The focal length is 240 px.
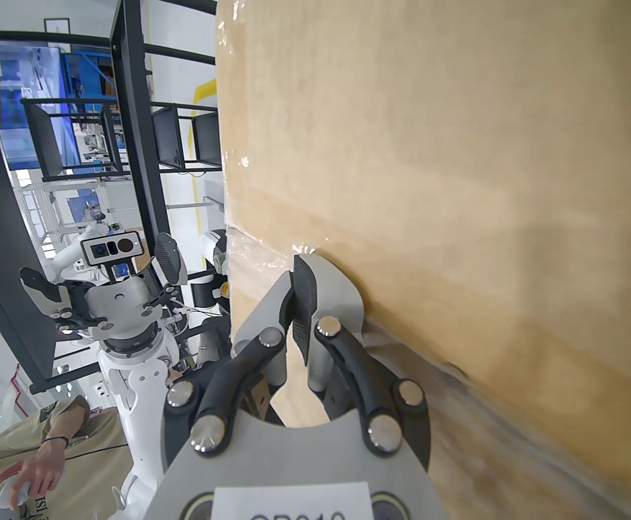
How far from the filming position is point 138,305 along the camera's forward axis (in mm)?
255

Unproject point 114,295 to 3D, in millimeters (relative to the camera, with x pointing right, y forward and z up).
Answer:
(-208, 246, -37)

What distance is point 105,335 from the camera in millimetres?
252

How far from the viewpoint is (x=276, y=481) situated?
53 mm

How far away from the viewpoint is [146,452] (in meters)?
0.361

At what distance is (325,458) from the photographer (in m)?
0.057

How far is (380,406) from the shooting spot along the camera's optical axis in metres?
0.062

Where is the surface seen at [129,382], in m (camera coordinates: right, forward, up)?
(-0.249, 0.319, -0.167)

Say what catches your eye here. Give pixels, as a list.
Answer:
- cardboard box [443,147]

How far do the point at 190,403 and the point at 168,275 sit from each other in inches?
8.36

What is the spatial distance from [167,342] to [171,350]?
0.069 feet

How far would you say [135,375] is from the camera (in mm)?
321

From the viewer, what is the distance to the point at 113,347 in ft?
0.932

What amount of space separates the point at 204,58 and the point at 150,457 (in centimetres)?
95.7
